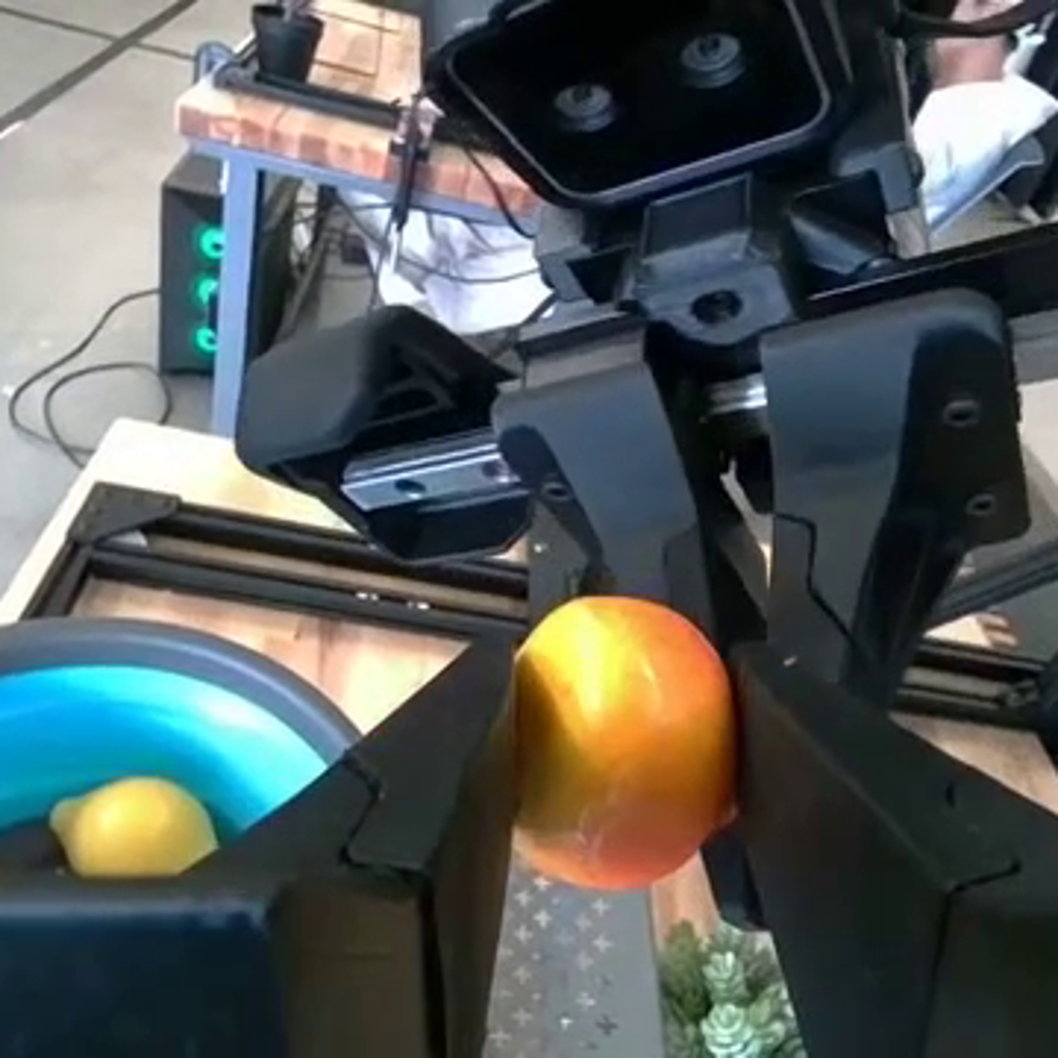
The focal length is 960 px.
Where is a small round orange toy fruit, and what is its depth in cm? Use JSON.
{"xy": [621, 677], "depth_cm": 9.5}
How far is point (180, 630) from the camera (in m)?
0.341
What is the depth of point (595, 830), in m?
0.096
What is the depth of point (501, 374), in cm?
19.1
